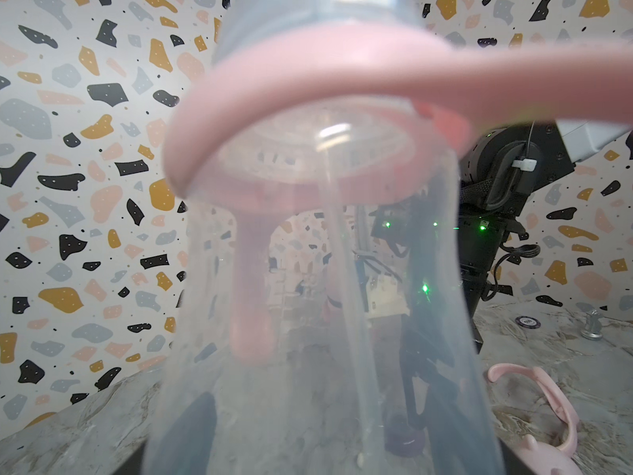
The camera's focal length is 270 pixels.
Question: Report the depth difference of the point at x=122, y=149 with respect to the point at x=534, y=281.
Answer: -0.152m

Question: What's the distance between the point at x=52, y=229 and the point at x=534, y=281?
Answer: 1.032m

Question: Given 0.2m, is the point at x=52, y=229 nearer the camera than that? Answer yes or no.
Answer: No

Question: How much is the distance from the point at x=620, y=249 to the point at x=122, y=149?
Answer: 1.015m

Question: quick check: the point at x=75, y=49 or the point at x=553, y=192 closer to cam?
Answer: The point at x=75, y=49

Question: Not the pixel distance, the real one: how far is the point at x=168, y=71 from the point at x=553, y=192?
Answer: 0.872m

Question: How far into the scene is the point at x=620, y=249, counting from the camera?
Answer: 0.549m

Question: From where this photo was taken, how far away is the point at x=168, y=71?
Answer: 0.557m

